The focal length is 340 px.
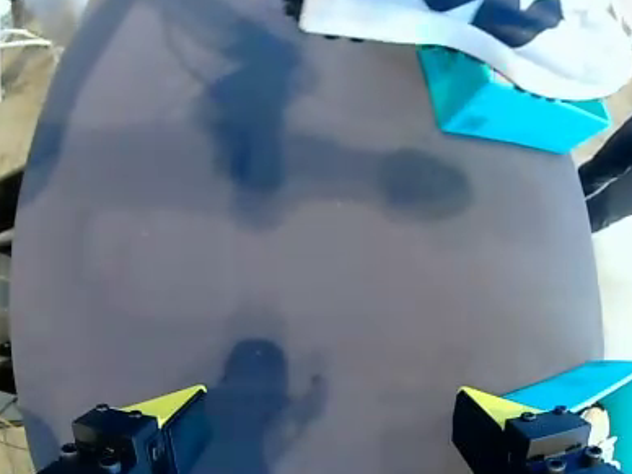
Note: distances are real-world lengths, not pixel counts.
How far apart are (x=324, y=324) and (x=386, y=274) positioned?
10.1 cm

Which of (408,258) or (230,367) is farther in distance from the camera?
(408,258)

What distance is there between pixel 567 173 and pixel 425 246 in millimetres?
382

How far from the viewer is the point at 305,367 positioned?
14.95 inches

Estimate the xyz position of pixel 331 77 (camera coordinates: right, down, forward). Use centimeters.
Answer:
(2.1, -24.5, 48.4)

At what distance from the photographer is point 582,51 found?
0.158m

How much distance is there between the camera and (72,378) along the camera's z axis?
0.326 m

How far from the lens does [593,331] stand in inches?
18.15

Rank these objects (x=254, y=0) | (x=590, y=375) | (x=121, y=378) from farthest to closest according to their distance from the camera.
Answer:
(x=254, y=0), (x=590, y=375), (x=121, y=378)

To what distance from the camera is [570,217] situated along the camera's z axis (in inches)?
19.92

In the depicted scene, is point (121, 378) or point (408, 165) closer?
point (121, 378)

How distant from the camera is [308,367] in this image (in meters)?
0.381

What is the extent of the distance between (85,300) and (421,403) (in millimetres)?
448

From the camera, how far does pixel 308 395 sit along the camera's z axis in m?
0.372

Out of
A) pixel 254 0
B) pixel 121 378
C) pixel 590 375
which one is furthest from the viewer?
pixel 254 0

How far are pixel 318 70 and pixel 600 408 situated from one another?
714 mm

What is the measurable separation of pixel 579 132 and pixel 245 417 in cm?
67.9

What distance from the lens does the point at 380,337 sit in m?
0.402

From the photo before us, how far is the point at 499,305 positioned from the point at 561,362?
0.177 m

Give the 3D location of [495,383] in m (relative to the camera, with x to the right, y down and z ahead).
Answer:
(0.258, 0.206, 0.410)

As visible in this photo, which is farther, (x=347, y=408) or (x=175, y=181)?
(x=175, y=181)

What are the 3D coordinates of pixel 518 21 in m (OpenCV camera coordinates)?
(0.123, -0.139, 0.156)

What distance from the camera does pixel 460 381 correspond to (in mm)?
403
